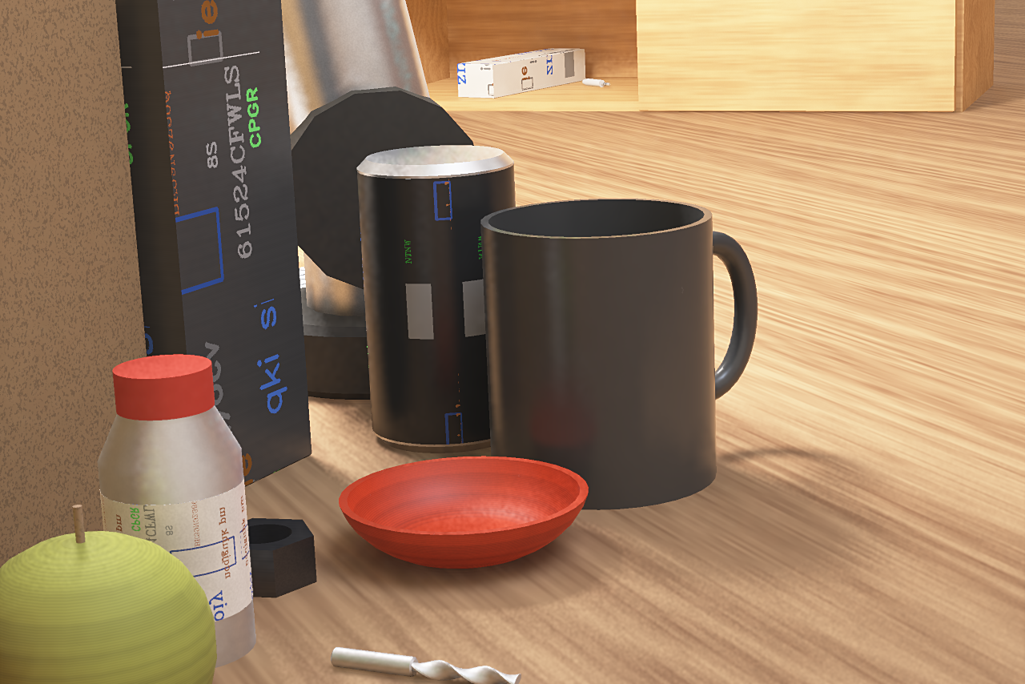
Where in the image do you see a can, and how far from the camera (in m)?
(428, 291), 0.778 m

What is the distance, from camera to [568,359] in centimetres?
70.6

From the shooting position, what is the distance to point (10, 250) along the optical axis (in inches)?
25.15

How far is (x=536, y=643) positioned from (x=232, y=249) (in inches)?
9.06

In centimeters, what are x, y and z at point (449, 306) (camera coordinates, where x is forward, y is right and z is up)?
(78.0, -2.6, 1.5)

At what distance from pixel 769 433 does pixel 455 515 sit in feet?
0.550

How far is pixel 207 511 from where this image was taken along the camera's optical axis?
57.5cm

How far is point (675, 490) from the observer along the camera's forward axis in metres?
0.725

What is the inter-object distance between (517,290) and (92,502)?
0.175m

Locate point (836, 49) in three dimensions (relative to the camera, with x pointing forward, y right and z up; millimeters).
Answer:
(1851, 316, 285)

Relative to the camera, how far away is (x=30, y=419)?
65.4 cm

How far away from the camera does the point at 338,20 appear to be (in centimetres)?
86.6

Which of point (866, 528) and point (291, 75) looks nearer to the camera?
point (866, 528)

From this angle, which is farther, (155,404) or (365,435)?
(365,435)

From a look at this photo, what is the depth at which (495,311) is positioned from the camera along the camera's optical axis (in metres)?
0.726

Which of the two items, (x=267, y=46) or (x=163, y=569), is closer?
(x=163, y=569)

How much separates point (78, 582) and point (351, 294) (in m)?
0.414

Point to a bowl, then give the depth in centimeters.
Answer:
[464, 508], 70.8 centimeters

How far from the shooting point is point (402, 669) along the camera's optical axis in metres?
0.571
